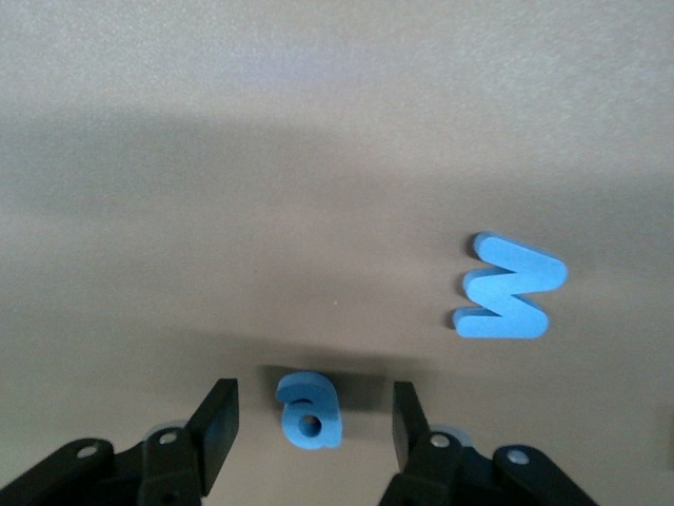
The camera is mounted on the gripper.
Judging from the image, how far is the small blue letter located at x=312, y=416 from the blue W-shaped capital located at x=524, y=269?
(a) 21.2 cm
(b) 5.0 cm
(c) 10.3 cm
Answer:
(c)
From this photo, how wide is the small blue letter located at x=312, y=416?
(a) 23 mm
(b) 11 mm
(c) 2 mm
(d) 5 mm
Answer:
(a)
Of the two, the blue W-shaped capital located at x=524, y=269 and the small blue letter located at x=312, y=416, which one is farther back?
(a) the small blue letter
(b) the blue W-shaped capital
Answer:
(a)
